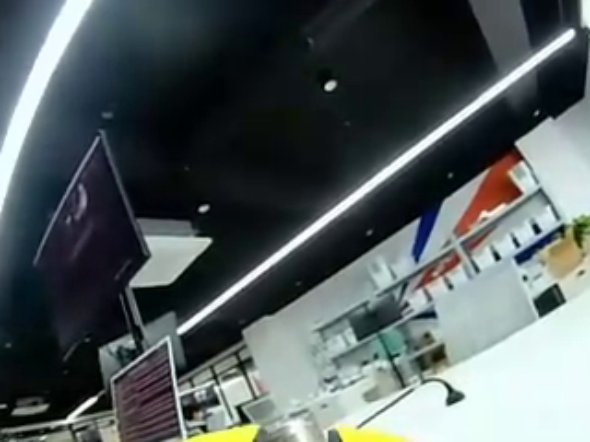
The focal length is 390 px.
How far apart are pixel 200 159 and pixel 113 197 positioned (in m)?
2.526

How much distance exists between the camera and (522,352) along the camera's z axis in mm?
674

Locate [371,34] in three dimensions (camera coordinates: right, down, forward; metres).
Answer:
(0.587, -1.472, 2.751)

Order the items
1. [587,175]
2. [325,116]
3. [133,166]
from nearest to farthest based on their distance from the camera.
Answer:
1. [133,166]
2. [325,116]
3. [587,175]

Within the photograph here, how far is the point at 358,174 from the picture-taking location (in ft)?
14.283

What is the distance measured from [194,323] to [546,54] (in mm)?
5306

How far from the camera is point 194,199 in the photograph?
3643 millimetres

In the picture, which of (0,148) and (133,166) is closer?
(0,148)

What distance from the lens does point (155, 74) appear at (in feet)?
7.800

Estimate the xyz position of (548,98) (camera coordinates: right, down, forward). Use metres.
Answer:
(3.480, -1.776, 4.368)

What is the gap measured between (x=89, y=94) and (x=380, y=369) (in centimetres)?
393.9

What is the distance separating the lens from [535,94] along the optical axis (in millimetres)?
4245

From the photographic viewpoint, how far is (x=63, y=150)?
8.171ft

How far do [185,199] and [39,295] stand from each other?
204.0 centimetres

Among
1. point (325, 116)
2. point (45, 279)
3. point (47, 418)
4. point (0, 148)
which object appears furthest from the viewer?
point (47, 418)

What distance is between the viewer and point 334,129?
3583 mm

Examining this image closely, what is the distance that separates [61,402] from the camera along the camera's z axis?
15.666ft

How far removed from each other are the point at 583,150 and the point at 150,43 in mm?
5132

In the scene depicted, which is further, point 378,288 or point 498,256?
point 378,288

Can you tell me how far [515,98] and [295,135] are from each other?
298.8 cm

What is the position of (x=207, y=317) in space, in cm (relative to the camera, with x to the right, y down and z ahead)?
(-119.5, 130.4, 507.7)

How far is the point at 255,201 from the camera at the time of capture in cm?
403.5
